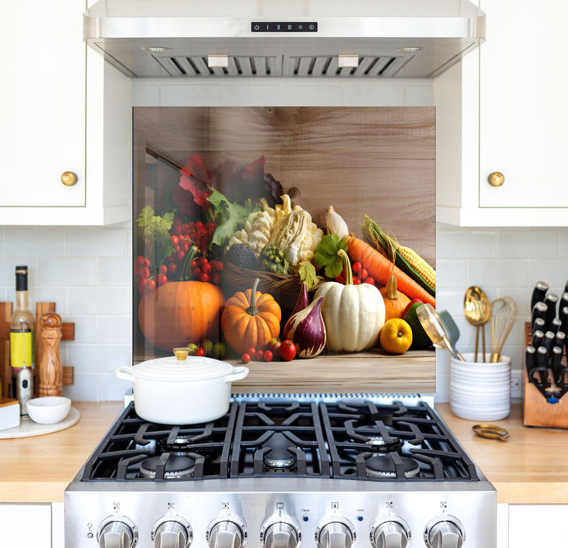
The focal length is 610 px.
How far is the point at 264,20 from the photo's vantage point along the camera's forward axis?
4.57 ft

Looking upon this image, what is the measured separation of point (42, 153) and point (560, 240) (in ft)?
5.19

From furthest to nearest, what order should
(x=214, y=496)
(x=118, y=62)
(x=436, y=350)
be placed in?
(x=436, y=350)
(x=118, y=62)
(x=214, y=496)

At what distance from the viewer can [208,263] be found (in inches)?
77.2

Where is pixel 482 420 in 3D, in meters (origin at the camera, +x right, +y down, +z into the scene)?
(0.59, 0.43, 1.80)

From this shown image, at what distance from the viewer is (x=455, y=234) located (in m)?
1.98

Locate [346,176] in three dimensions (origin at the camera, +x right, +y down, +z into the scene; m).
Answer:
(0.20, -0.31, 1.95)

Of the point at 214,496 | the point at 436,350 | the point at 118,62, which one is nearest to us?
the point at 214,496

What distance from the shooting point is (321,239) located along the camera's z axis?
76.9 inches

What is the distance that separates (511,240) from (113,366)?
1.36 meters

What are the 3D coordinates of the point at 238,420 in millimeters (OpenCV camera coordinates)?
(-128, 409, 1708)

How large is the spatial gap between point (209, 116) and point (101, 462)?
1.08 m

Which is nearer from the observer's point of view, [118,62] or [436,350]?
[118,62]

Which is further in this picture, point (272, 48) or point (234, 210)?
point (234, 210)

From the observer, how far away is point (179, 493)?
1318mm

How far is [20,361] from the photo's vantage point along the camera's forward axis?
183 cm

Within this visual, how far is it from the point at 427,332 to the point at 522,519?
0.65m

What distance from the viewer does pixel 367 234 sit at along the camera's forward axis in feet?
6.43

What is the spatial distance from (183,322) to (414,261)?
0.77m

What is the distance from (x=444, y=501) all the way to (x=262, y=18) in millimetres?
1149

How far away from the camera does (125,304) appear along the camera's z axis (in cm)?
199

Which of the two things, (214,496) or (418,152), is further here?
(418,152)

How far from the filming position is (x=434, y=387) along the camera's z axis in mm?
1991
